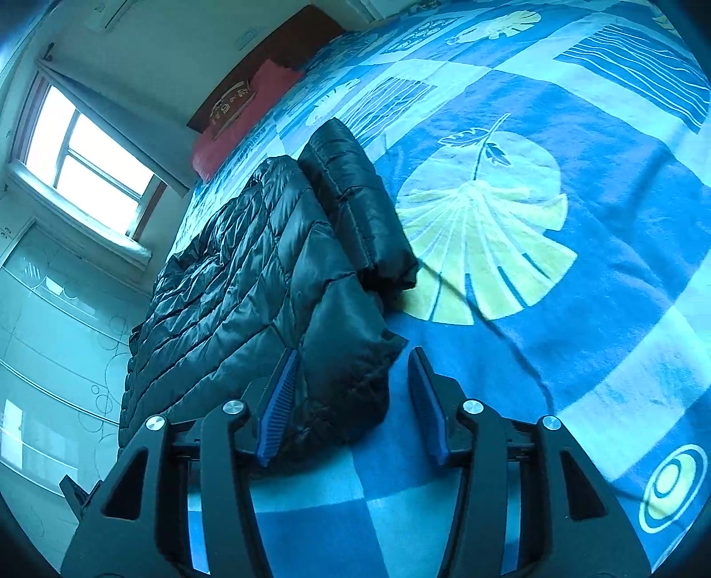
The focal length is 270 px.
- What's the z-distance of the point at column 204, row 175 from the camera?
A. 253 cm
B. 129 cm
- B
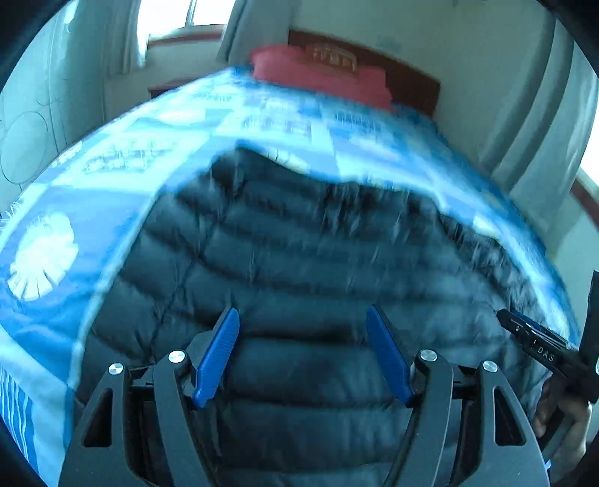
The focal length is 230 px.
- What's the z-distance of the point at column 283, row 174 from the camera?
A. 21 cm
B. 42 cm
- A
